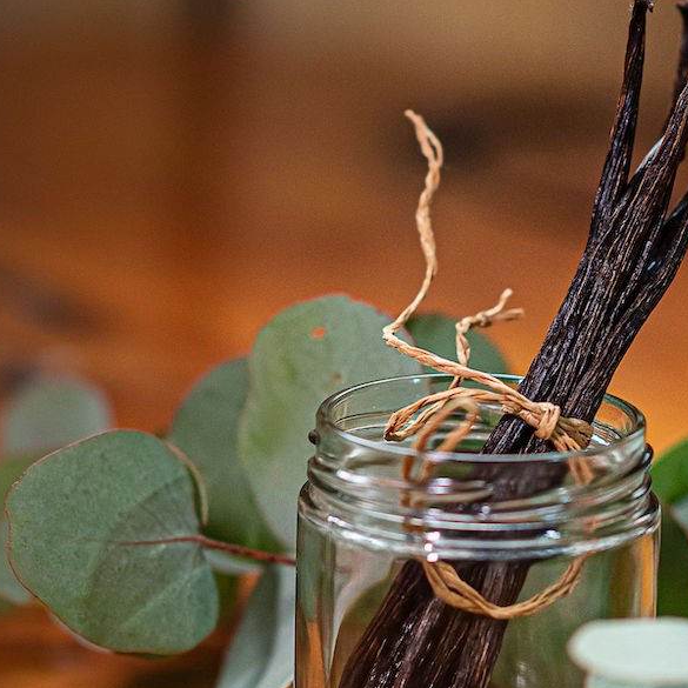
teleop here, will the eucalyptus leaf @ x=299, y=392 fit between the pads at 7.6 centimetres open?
Yes

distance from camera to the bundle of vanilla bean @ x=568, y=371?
42.3 centimetres or so.

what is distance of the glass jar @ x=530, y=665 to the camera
The camera is 41.7 centimetres from the glass jar @ x=530, y=665.

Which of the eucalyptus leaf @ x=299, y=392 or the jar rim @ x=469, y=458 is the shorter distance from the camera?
That's the jar rim.

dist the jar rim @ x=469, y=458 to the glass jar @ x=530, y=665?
About 4.5 centimetres, straight-line.

